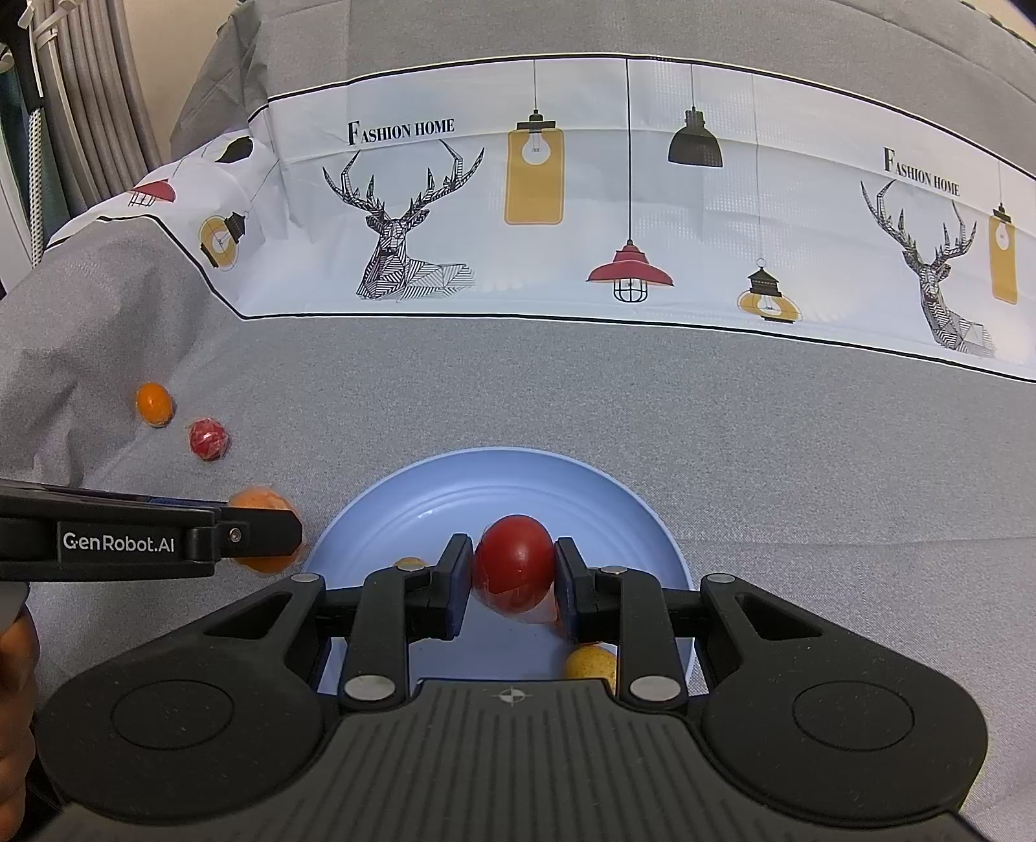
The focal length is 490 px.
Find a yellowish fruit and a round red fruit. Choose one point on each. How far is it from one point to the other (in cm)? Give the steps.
Yellowish fruit: pixel (590, 662), depth ≈ 19.4 cm
Round red fruit: pixel (513, 565), depth ≈ 13.1 cm
Difference in the image plane ≈ 7.2 cm
Depth difference = 19.4 - 13.1 = 6.3 cm
Straight-line distance = √(difference in the image plane² + depth difference²) = √(7.2² + 6.3²) = 9.6 cm
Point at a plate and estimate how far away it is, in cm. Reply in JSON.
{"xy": [506, 480], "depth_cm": 28.2}
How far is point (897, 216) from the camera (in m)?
0.376
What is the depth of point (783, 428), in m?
0.309
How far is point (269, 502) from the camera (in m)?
0.192
